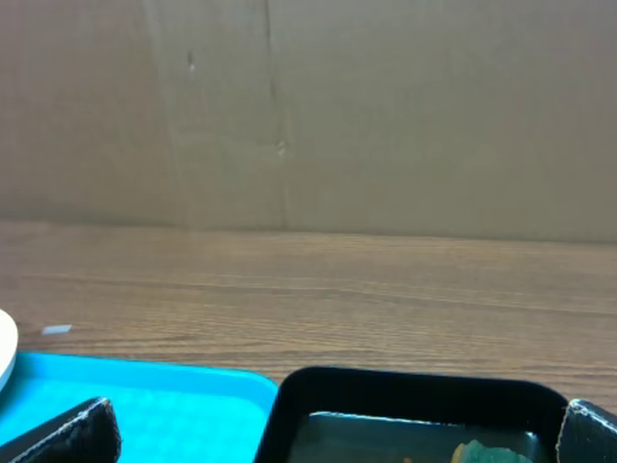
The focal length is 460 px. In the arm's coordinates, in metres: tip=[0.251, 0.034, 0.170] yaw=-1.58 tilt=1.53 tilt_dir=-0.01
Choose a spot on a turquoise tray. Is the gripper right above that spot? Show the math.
Turquoise tray: pixel (193, 411)
Spot straight below the gripper: below the picture
Error right in the picture ≈ -0.114 m
Error up in the picture ≈ 0.189 m
Picture right, in the arm's axes = (cos(yaw), sin(yaw)) = (cos(-1.58), sin(-1.58)) = (-0.009, -1.000)
Picture up, in the arm's axes = (-sin(yaw), cos(yaw)) = (1.000, -0.009)
Move = error right × picture right + error up × picture up = -0.114 × (-0.009, -1.000) + 0.189 × (1.000, -0.009) = (0.190, 0.112) m
New position = tip + move = (0.251, 0.034) + (0.190, 0.112) = (0.441, 0.146) m
Length of the move = √(0.190² + 0.112²) = 0.221 m
Lined up (within 0.02 m)? 0.221 ≥ 0.02, so no
